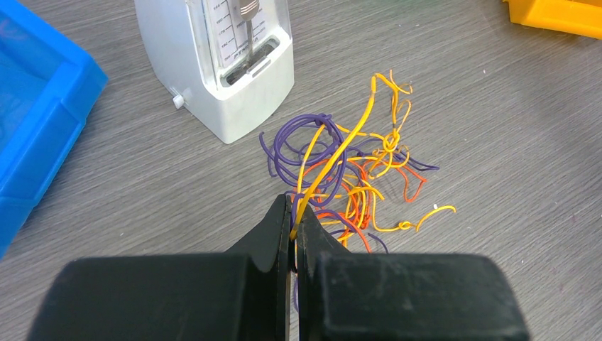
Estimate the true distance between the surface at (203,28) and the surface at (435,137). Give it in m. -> About 0.239 m.
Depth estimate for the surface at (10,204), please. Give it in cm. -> About 19.6 cm.
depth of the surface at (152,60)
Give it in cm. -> About 25.8 cm.
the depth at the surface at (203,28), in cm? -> About 17.7 cm.
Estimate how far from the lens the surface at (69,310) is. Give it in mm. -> About 31 mm.
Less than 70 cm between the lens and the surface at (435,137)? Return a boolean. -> True
